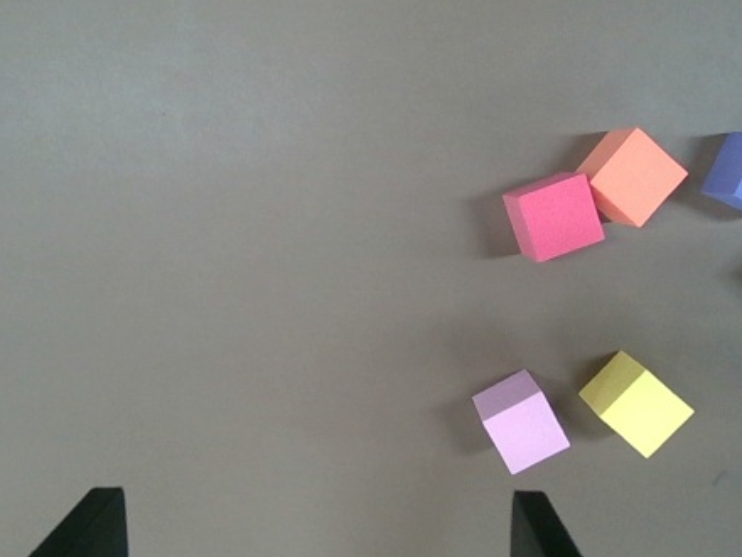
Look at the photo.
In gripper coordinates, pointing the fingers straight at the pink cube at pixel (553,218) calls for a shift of 17.5cm right and 8.0cm up.
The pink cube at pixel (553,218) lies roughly 44.3cm from the fingertips.
